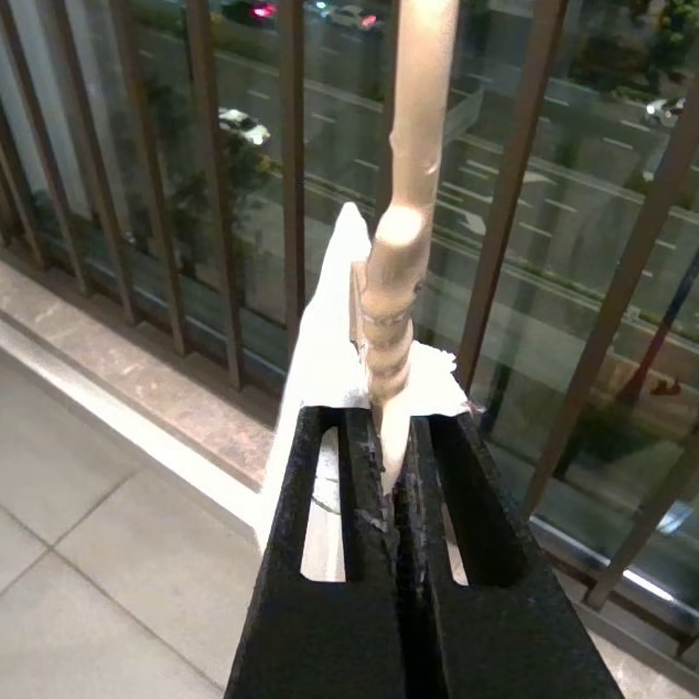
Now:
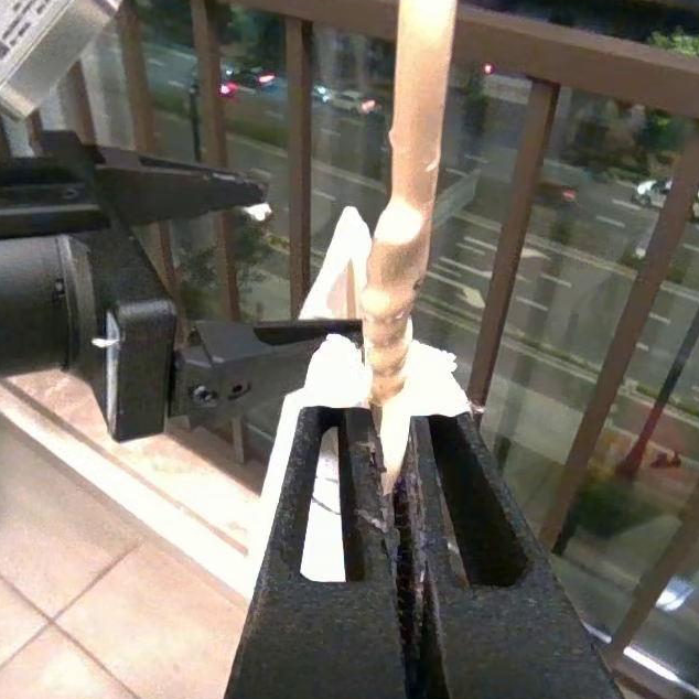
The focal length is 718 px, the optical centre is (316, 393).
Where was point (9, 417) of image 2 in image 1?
[1, 345]
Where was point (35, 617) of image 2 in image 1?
[35, 544]
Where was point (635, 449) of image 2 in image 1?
[635, 376]
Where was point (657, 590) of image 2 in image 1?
[657, 515]
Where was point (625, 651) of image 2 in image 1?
[624, 573]
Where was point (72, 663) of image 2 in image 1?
[72, 587]
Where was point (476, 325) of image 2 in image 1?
[477, 252]
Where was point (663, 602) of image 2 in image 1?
[662, 525]
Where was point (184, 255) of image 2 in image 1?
[180, 182]
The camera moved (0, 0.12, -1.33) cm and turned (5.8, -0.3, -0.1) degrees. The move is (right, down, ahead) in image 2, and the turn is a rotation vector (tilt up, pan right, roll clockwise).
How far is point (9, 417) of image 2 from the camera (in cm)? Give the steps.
Same point in image 1: (1, 345)
Lens distortion: small
Corrected for the turn = (1, 345) rotated by (-5.8, 0.3, 0.1) degrees = (6, 417)
Parallax in x = 6 - 9 = -3 px, too small to triangulate
Depth by eye ~ 170.8 cm
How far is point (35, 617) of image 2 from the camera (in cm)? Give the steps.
Same point in image 1: (35, 544)
Lens distortion: small
Corrected for the turn = (35, 544) rotated by (-5.8, 0.3, 0.1) degrees = (31, 621)
Parallax in x = 31 - 35 = -4 px, too small to triangulate
Depth by eye ~ 139.3 cm
